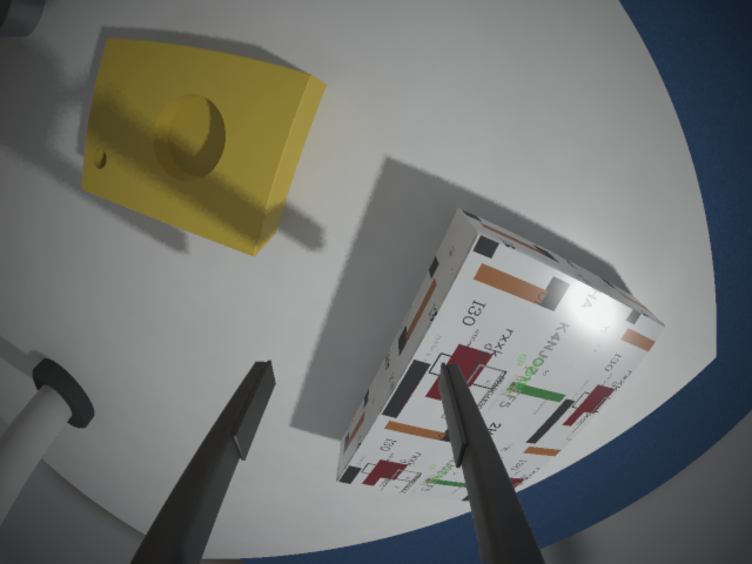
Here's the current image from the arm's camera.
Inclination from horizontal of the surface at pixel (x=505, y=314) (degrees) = 0
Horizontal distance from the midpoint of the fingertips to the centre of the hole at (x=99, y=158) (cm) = 16
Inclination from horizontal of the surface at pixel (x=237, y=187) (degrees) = 0
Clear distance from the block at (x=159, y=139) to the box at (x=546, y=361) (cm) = 8
